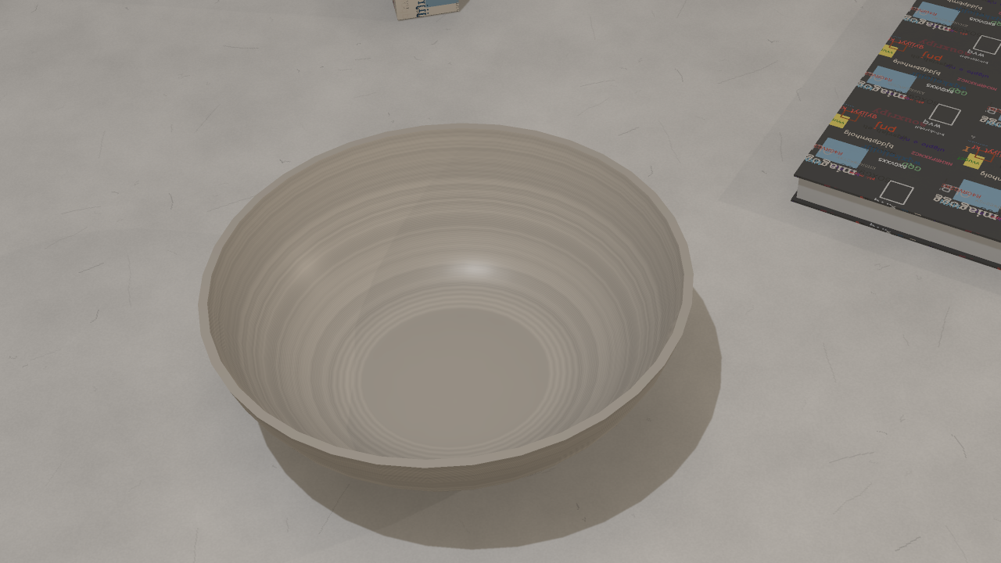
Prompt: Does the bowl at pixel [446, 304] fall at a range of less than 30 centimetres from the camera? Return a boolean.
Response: false

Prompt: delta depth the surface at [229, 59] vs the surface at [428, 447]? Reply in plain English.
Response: Relative to the camera, the surface at [229, 59] is deeper than the surface at [428, 447] by 17.6 centimetres.

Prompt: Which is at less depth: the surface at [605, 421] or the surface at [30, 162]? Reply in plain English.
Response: The nearer to the camera, of the surface at [605, 421] and the surface at [30, 162], is the surface at [605, 421].

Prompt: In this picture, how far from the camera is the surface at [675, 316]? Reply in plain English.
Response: The depth of the surface at [675, 316] is 45.8 centimetres.

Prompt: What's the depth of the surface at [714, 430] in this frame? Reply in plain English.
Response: The surface at [714, 430] is at a depth of 48.2 centimetres.

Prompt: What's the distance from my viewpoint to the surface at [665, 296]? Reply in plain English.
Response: The image puts the surface at [665, 296] at a depth of 47.5 centimetres.

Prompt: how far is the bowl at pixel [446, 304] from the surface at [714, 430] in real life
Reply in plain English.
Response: The distance separating the surface at [714, 430] and the bowl at pixel [446, 304] is roughly 10.9 centimetres.

